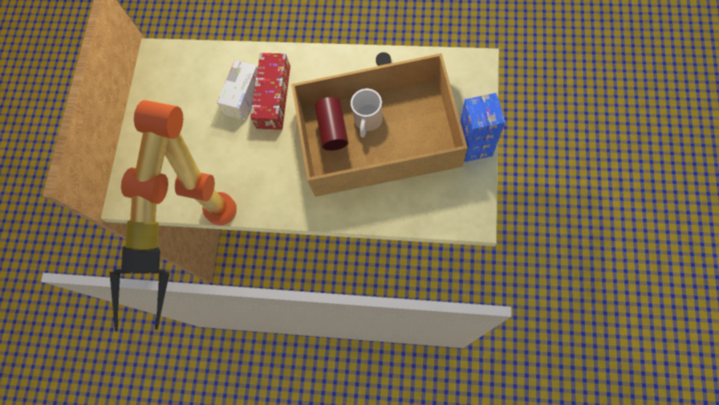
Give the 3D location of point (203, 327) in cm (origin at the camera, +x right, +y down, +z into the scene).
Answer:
(-62.0, 49.5, 227.0)

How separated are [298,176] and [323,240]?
899mm

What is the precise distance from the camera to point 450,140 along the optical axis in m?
1.46

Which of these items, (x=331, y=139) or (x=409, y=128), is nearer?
(x=331, y=139)

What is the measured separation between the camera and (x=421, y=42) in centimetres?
258.6

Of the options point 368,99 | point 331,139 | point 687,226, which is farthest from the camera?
point 687,226

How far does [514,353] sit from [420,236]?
39.16 inches

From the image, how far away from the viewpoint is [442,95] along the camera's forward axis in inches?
58.40

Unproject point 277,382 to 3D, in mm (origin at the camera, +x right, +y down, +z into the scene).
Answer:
(-314, 688, 2183)

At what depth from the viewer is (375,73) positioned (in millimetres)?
1429

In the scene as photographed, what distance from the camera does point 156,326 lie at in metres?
1.15

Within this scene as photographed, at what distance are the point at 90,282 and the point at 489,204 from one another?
3.104 feet

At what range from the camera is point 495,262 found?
2.26m

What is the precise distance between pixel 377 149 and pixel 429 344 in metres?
0.96

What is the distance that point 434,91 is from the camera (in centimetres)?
150.9

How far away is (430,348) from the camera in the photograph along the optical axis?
217.8 cm

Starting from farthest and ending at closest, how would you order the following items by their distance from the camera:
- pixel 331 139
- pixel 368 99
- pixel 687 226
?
pixel 687 226
pixel 368 99
pixel 331 139

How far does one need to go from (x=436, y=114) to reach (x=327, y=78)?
30.0cm

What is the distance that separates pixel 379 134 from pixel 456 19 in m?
1.36

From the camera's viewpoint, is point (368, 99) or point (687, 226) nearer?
point (368, 99)

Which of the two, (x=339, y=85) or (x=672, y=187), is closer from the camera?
(x=339, y=85)

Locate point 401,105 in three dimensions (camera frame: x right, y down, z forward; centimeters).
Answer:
(11.1, -25.4, 150.4)

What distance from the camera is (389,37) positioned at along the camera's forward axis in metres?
2.61
